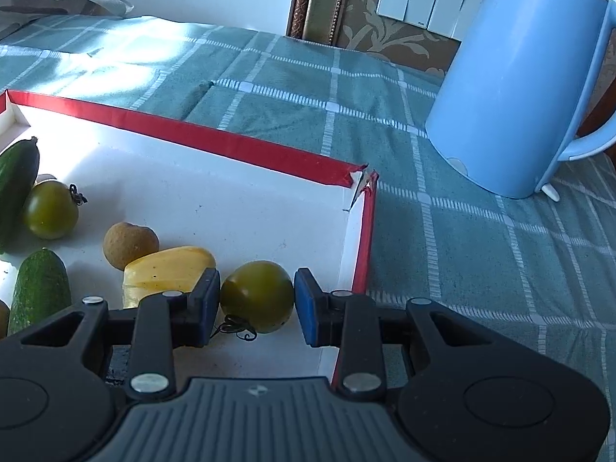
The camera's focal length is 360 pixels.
Tap the green tomato at <258, 292> on its side farthest from the blue kettle at <511, 102>. Does it scoot left or right as the camera sees it?
Options: left | right
right
Sweeping the gripper from the image's left edge toward its right edge, which object does it meet first, the green tomato at <258, 292> or the blue kettle at <511, 102>?
Options: the blue kettle | the green tomato
the green tomato
A laser rangefinder at the camera fires one pulse that strikes both the blue kettle at <511, 102> and the green tomato at <258, 292>. Does the reflection off the blue kettle at <511, 102> come back later?
Options: yes | no
yes
